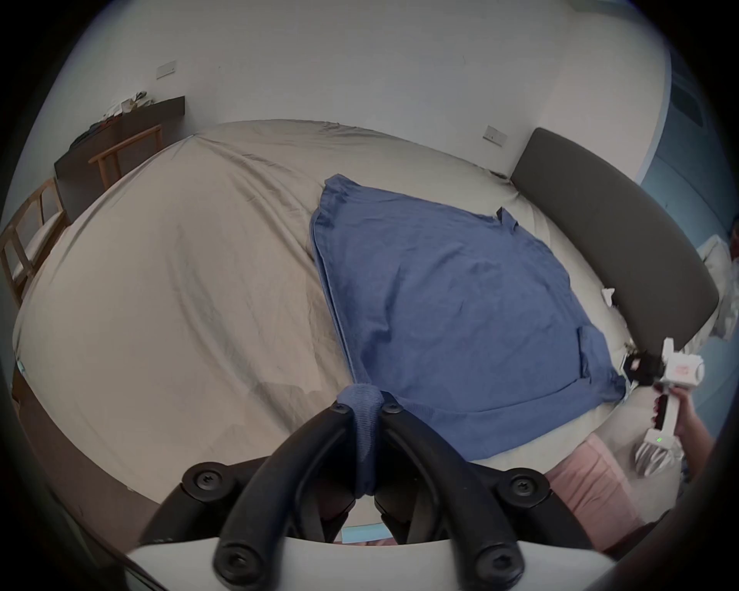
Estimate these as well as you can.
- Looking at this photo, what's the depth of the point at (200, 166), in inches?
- about 16.3in
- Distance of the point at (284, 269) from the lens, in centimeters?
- about 25.3cm
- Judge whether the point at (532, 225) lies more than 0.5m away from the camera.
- yes
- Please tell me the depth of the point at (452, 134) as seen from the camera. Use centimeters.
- about 108.2cm
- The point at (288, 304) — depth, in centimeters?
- about 22.4cm
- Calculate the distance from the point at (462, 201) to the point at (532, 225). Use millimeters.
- about 391mm
